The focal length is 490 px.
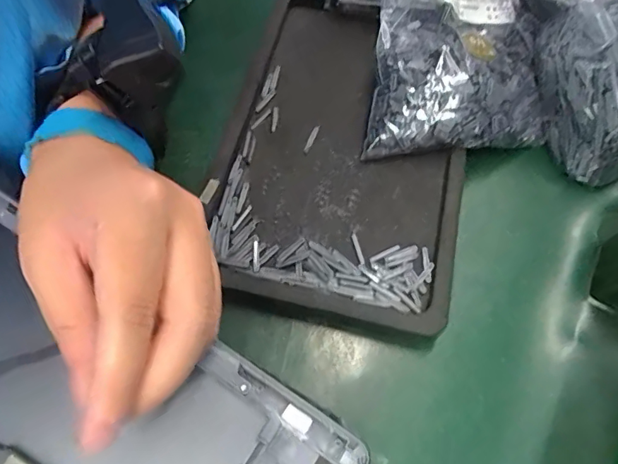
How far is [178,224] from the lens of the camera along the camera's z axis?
17.5 cm

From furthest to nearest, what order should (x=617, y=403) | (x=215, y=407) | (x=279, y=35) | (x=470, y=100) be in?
(x=279, y=35) > (x=470, y=100) > (x=617, y=403) > (x=215, y=407)

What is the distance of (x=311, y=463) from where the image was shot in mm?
191

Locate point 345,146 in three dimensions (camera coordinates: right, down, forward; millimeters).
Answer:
(24, -56, 318)

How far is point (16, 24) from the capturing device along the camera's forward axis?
227mm

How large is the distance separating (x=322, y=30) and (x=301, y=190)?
0.133 metres

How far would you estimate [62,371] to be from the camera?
0.204 meters

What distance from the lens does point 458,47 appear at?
30.1cm

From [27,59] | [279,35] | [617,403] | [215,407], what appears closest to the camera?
[215,407]

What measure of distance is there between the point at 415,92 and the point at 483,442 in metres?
0.205

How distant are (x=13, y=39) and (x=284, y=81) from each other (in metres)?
0.168

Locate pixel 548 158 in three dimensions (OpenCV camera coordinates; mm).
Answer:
(166, -51, 332)

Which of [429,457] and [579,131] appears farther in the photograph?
[579,131]

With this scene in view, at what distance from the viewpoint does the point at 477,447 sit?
0.255m

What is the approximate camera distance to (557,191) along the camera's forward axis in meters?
0.327

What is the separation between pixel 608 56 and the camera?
0.973 ft

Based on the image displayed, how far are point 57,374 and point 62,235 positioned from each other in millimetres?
66

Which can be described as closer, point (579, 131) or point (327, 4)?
point (579, 131)

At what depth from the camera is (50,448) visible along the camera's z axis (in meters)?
0.193

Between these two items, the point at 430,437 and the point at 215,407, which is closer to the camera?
the point at 215,407

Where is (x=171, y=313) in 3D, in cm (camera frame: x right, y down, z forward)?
(-4.7, 2.7, 16.7)

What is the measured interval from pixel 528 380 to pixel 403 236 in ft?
0.347
